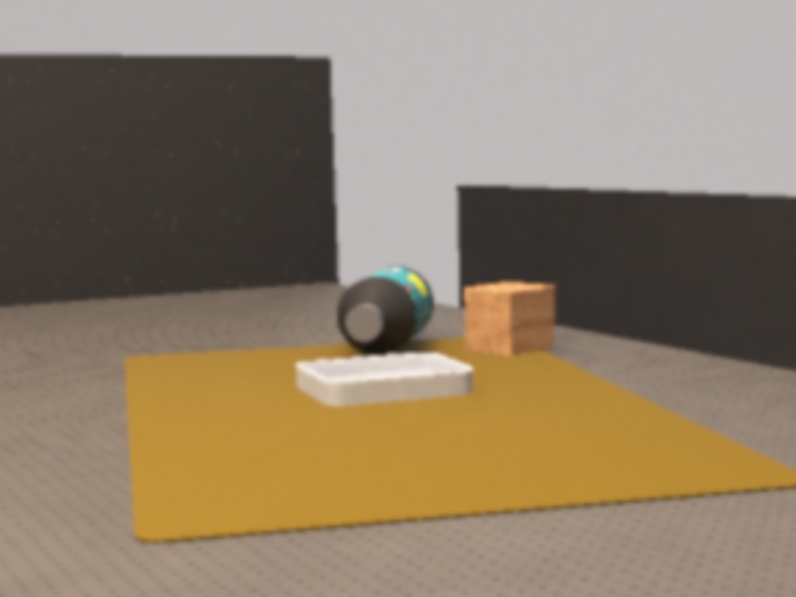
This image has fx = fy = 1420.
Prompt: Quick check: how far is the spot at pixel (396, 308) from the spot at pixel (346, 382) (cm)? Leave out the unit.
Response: 22

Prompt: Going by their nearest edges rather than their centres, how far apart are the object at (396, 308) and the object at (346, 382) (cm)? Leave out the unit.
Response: 7

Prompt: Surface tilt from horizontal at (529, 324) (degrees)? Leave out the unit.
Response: 90

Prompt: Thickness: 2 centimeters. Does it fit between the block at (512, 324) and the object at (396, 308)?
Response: Yes.

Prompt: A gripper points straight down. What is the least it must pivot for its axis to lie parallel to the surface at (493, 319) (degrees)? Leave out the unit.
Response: 0

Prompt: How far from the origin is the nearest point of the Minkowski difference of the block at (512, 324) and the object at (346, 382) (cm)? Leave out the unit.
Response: 11

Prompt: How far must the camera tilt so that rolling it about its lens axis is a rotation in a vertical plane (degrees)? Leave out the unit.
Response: 6

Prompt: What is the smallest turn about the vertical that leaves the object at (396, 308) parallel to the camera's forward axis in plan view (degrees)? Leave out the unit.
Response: 11

